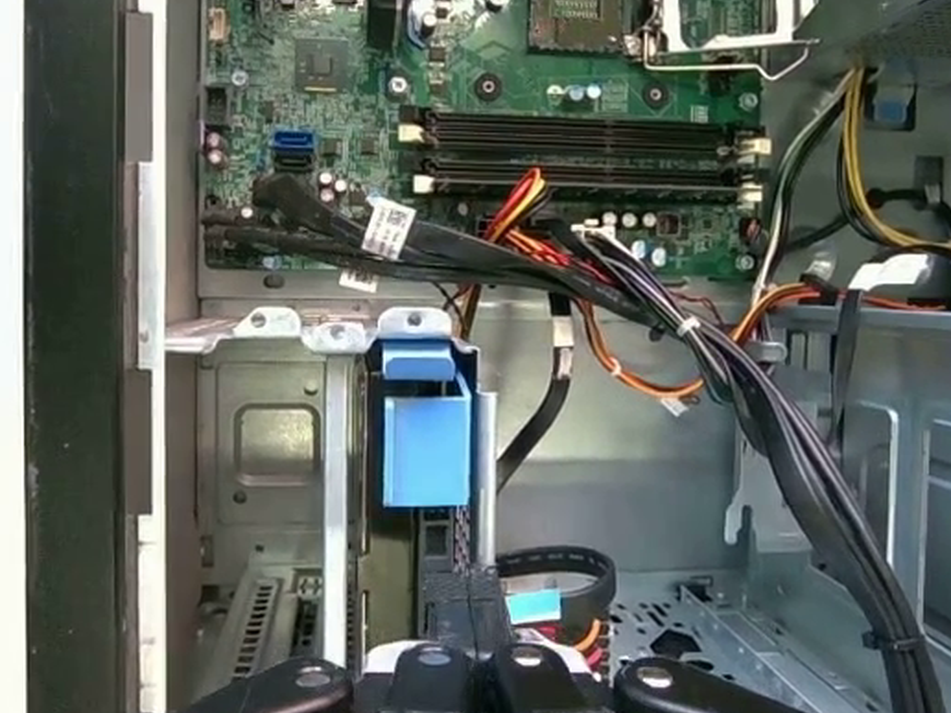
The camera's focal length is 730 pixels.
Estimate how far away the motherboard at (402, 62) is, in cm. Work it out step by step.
Real size ≈ 22.7 cm
Edge pixels: (203, 59), (735, 67)
Apparent size = √((735 − 203)² + (67 − 59)²) = 532 px
Distance = focal length × real size ÷ apparent size = 730 × 22.7 ÷ 532 = 31.1 cm
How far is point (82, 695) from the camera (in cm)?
15.2
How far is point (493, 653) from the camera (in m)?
0.114
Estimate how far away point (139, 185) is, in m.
0.156
